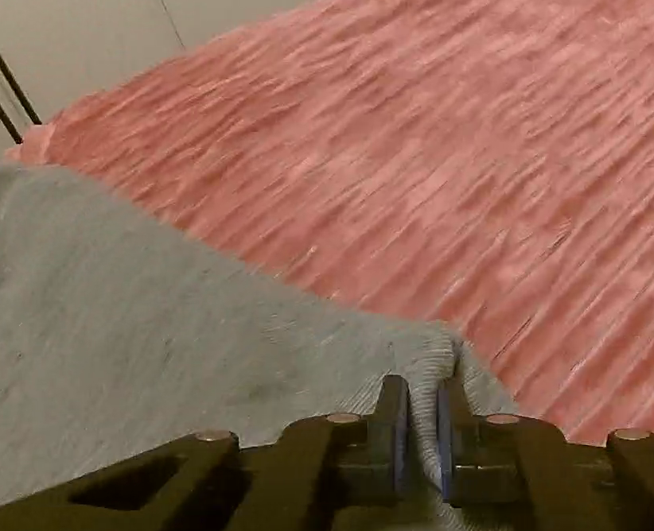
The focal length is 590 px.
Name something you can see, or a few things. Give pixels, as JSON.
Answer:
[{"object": "sweatpants", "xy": [91, 319]}]

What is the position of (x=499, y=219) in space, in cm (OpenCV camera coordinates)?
(6.2, -1.7, 20.7)

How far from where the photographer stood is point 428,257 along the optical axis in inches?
8.00

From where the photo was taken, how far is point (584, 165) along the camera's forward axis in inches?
8.49

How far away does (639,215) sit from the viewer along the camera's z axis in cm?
19.0

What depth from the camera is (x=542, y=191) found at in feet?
0.691

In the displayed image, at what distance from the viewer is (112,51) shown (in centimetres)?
113.2

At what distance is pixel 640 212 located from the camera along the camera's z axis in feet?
0.629

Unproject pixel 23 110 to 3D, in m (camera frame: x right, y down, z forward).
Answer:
(-0.680, -0.330, 1.142)

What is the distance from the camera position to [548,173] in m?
0.217

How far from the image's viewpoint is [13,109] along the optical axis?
44.51 inches
